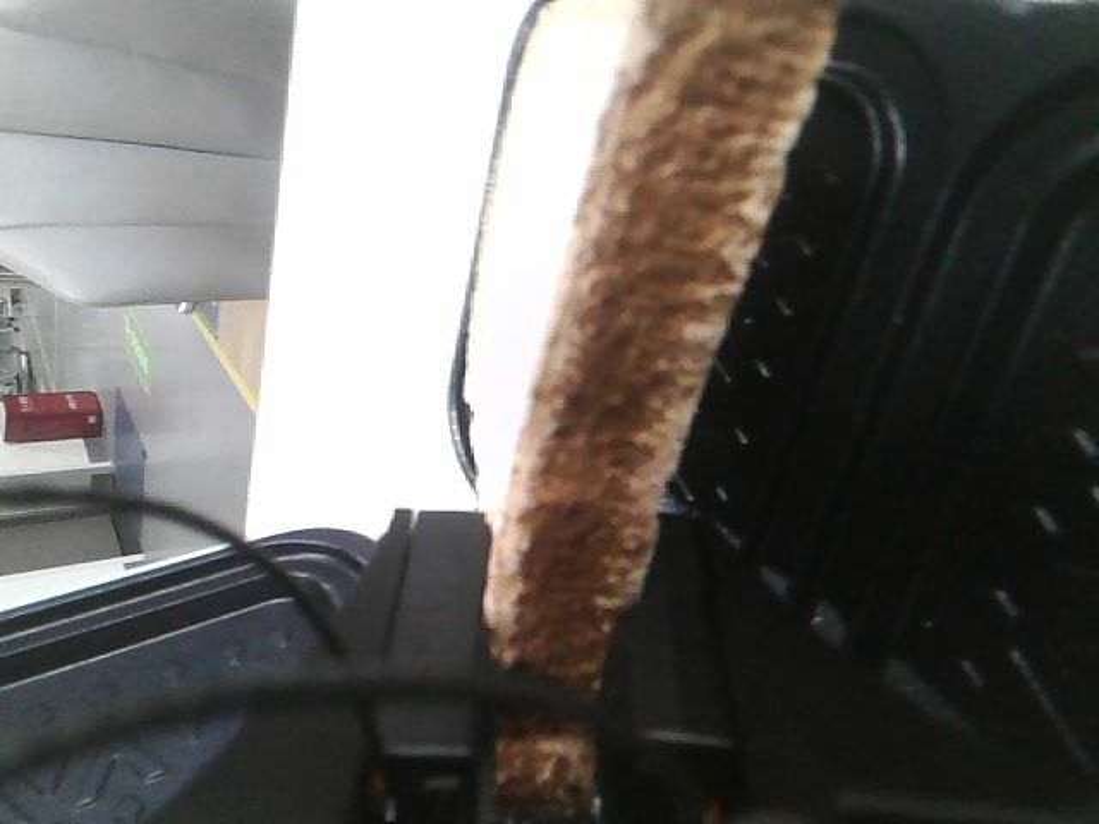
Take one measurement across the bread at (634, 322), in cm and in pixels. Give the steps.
Physical size ~ 1.5 cm
Edge pixels: (559, 297), (715, 349)
Apparent size = sqrt((715 - 559)**2 + (349 - 297)**2) = 164 px
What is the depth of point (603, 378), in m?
0.077
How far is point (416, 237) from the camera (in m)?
0.375
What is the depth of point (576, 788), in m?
0.091
